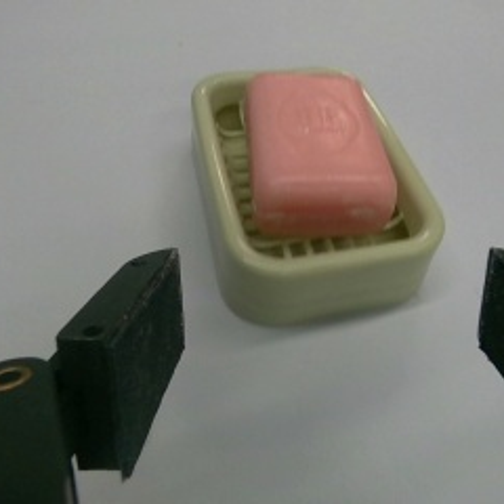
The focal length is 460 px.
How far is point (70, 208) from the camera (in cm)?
20.5
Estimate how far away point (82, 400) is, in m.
0.070
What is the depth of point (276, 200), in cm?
16.2
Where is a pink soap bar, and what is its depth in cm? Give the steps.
Pixel: (316, 148)
Opposite edges: (251, 159), (384, 147)
Span in the image = √((384 - 251)² + (159 - 147)²) = 134 px
Real span ≈ 5.2 cm
Depth = focal length × real span / span in the image = 460 × 5.2 / 134 = 17.9 cm
